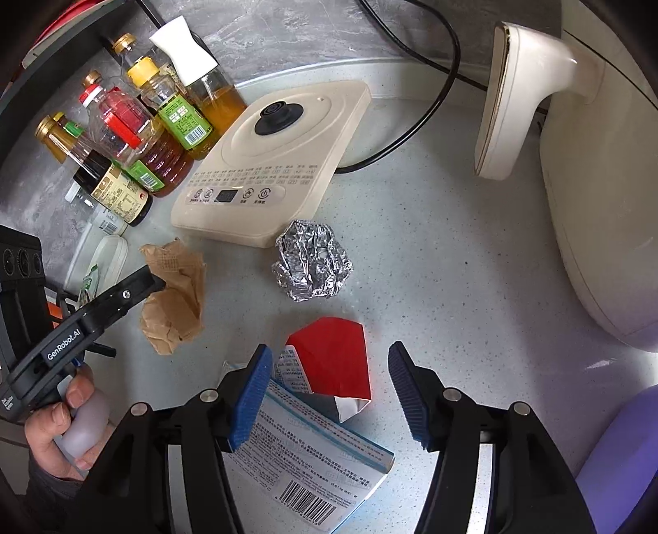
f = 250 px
The real-world distance between the red folded carton at (335, 366) and the crumpled brown paper at (175, 296) is approximately 10.0 cm.
From pixel (172, 112) to pixel (494, 103) it is 34.2 cm.
The red folded carton at (335, 366) appears at a camera distance of 12.2 cm.
Along the camera's viewing axis, the crumpled brown paper at (175, 296) is 13.0 cm out.
Out of pixel (503, 351) and pixel (339, 193), the one further from the camera is pixel (339, 193).
The camera's distance to pixel (503, 275) is greater than its distance to pixel (283, 440) by 2.5 cm.
Pixel (494, 103) lies at roughly 8.7 cm from the camera.
Pixel (172, 112) is at a depth of 22.3 cm.
